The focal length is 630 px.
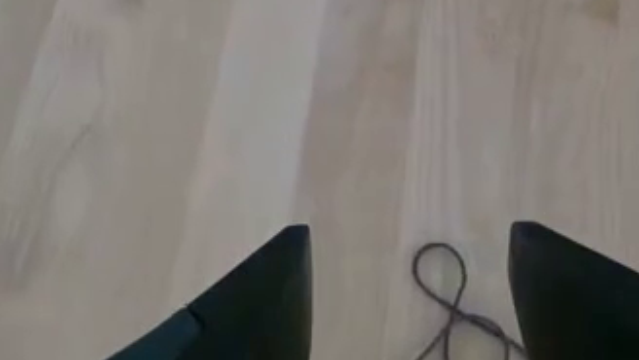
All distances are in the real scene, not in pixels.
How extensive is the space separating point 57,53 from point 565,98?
0.245 metres

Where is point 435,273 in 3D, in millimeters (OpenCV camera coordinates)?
(48, 38, 263)

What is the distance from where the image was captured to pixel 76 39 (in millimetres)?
316

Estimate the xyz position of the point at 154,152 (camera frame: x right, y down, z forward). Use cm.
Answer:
(-7.5, -1.3, 29.3)

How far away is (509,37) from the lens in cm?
29.0

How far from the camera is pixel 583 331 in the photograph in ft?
0.259

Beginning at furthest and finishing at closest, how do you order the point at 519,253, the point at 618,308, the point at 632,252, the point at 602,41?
the point at 602,41
the point at 632,252
the point at 519,253
the point at 618,308

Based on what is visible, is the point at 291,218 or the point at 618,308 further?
the point at 291,218

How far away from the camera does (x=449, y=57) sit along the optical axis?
29.1cm

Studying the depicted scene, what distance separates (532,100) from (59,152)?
22.0cm

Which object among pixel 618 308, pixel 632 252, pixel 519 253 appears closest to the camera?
pixel 618 308

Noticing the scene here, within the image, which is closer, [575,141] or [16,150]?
[575,141]

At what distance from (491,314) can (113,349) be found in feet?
0.511

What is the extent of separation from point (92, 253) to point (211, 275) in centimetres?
5.5

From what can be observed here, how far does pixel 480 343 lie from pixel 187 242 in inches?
5.09

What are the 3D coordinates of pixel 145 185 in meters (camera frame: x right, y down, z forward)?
(-0.078, 0.002, 0.289)

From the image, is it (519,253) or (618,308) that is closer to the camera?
(618,308)

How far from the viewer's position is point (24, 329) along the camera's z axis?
0.277m

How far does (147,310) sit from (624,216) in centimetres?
20.4

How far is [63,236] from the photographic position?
287mm

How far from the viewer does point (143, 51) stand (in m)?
0.309

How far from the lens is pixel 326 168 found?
0.925ft

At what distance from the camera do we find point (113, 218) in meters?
0.286
